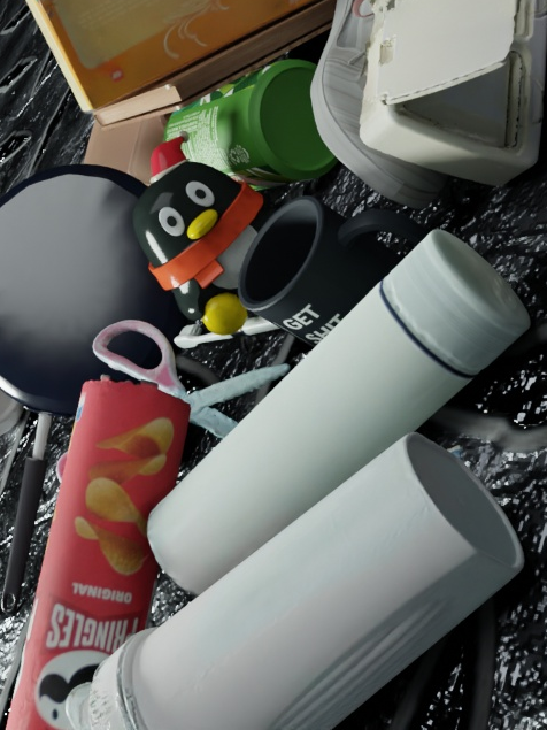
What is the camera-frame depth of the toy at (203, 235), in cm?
72.0
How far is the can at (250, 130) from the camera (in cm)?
77.4
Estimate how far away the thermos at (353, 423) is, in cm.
54.3
